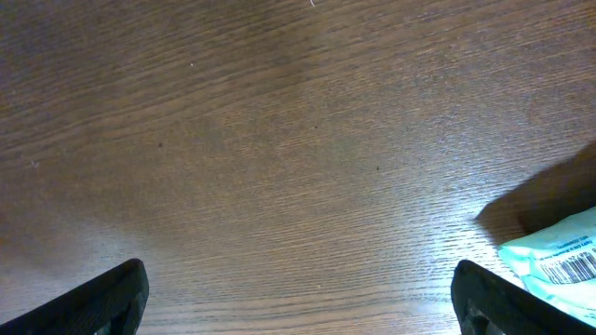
**how far ahead of the gripper tips is the teal packet seen at (559, 261) along its axis
1: 3.2 inches
2: 0.7 inches
3: 1.2 inches
4: 2.0 inches**
4: 2.0 inches

**How far does the teal packet seen at (559, 261) sit to either side of the jaws?
1: right 5.4 inches
2: left 5.4 inches**
1: right 5.4 inches

